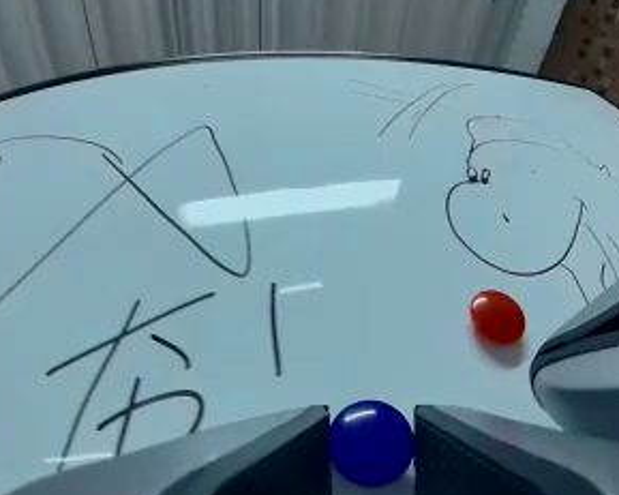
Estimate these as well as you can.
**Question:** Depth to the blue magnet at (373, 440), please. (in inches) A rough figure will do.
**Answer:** 4

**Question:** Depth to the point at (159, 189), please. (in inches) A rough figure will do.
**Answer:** 8

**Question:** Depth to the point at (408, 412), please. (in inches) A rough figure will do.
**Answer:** 4

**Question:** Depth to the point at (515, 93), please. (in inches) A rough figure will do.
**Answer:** 15

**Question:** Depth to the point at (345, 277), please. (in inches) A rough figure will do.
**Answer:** 6

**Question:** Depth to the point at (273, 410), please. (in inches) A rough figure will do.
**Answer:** 4

